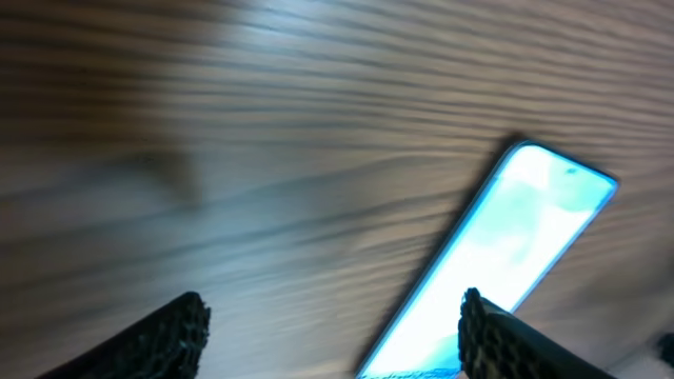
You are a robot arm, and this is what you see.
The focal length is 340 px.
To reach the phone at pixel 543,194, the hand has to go right.
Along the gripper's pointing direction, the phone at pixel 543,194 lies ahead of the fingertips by 61 mm.
